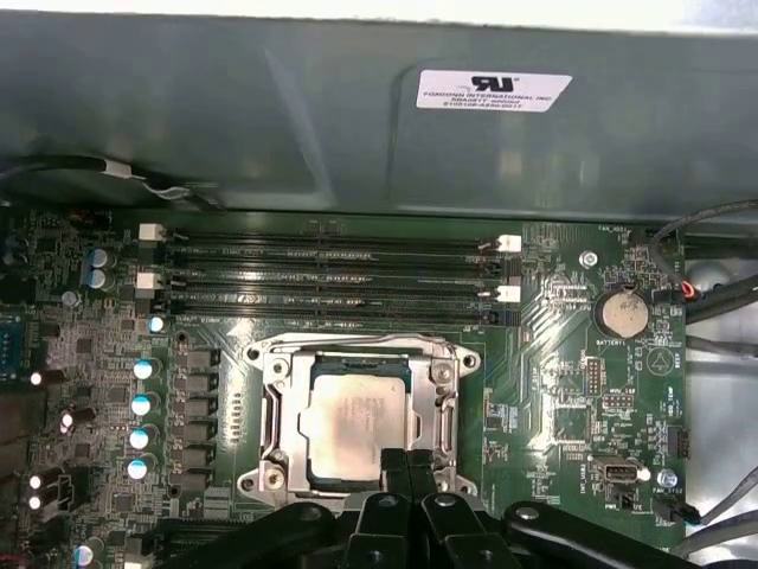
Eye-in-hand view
[request] Determine whether the round coin battery at 618,313 is wider than 0.01 metres. (yes/no)
[reply] Yes.
[request] How far does the camera sit from the round coin battery at 618,313, in meters?
[reply] About 0.200 metres.
[request] Range to the cpu cover at 444,404, in meters?
[reply] About 0.198 metres.
[request] what's the real distance the round coin battery at 618,313 to the cpu cover at 444,404
[meters]
[reply] About 0.084 metres.
